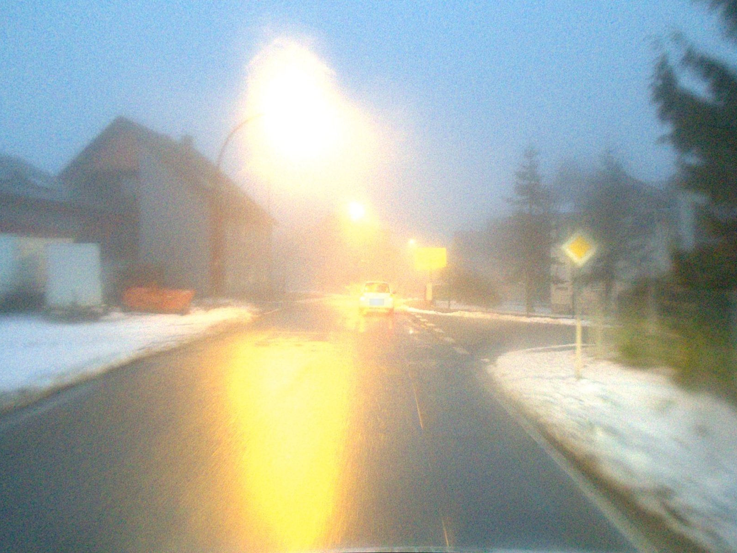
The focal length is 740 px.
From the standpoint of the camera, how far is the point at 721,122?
12.6 m

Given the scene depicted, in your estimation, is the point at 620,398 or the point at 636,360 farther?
the point at 636,360

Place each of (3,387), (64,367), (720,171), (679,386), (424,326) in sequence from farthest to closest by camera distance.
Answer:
(424,326) → (720,171) → (64,367) → (3,387) → (679,386)

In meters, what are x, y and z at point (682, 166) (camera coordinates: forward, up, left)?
(16.85, 2.42, -7.23)

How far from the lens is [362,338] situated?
19.6m

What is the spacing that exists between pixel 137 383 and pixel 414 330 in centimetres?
5821

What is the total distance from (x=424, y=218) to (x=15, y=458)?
6246cm

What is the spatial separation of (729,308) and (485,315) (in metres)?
25.1

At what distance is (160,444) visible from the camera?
681cm

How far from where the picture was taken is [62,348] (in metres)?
15.9

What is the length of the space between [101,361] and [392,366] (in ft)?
16.7

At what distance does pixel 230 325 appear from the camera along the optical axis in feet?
75.7

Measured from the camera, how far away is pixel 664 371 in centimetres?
966

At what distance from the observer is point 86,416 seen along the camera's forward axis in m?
8.11

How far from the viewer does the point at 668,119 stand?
16.1 m

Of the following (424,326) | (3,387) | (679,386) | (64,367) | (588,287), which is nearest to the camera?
(679,386)

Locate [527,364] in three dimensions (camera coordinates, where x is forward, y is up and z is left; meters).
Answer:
(13.51, -1.54, -2.90)

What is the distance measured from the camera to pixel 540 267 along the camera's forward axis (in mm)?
10762

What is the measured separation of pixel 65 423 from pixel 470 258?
200 feet

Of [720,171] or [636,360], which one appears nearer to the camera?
[636,360]

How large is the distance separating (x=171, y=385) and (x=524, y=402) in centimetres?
486

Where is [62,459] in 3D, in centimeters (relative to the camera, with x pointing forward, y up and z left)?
(633, -146, 256)

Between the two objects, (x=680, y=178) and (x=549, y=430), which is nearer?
(x=549, y=430)
